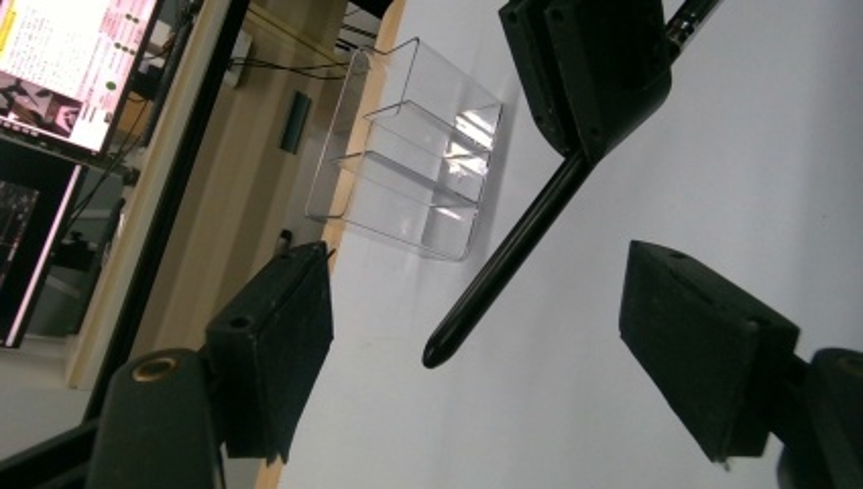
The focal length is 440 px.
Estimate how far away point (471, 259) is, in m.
0.311
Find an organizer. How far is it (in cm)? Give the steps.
Location: (404, 166)
Endpoints: (384, 234), (440, 55)
Size in pixels = sqrt((440 - 384)^2 + (234 - 55)^2) = 188 px
Actual size: about 12.5 cm
Distance = focal length * actual size / size in pixels = 440 * 12.5 / 188 = 29.3 cm
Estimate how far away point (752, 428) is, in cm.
6.7
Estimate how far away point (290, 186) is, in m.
1.489
